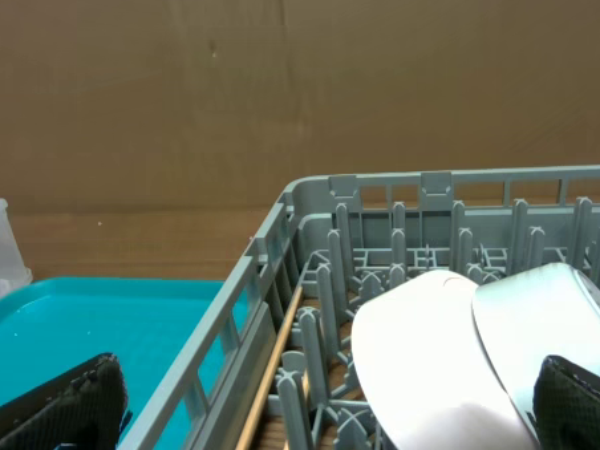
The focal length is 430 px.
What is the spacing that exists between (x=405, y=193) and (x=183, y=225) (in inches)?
13.17

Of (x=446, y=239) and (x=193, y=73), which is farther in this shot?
(x=193, y=73)

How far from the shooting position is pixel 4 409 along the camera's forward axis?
0.070 m

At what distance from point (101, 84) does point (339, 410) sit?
55.2 centimetres

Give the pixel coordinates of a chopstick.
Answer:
[272, 368]

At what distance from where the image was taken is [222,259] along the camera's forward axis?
528 mm

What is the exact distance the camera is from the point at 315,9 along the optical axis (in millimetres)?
522

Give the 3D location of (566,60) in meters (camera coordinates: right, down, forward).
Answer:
(0.320, -0.197, 0.491)

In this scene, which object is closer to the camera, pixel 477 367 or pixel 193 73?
pixel 477 367

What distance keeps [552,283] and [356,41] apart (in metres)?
0.427

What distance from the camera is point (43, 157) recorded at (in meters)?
0.695

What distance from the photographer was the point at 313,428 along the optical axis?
293mm

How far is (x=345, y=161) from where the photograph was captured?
0.599 meters

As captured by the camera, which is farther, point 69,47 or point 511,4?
point 69,47

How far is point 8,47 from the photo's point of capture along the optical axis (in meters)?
0.623

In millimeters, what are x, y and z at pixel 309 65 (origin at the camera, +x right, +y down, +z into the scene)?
(14, -205, 552)

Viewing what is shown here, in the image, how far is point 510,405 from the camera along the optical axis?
0.529ft

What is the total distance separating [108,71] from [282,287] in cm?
42.6

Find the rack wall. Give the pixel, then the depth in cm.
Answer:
(440,183), 42.3 cm
